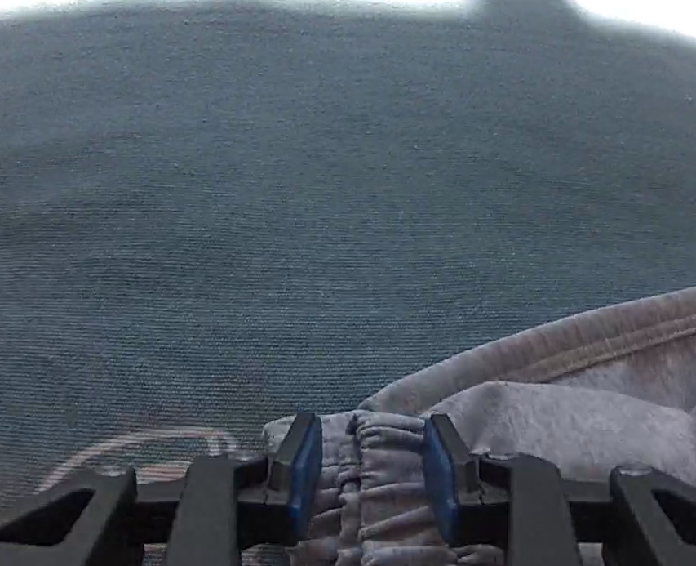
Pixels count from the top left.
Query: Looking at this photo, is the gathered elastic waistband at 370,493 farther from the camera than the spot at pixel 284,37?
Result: No
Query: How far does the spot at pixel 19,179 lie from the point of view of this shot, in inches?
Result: About 8.9 in from the camera.
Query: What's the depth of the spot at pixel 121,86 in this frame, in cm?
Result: The spot at pixel 121,86 sits about 26.0 cm away.
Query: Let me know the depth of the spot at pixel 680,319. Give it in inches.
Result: It's 8.1 in away.
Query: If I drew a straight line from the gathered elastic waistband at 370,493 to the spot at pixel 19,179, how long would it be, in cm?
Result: roughly 18.8 cm
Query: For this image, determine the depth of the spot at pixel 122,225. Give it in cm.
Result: Around 21.9 cm.
